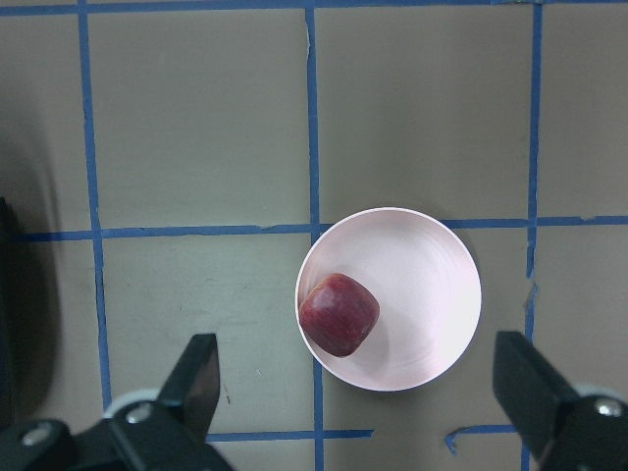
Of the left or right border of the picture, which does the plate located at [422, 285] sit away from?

Left

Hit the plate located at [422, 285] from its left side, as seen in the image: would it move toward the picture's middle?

No

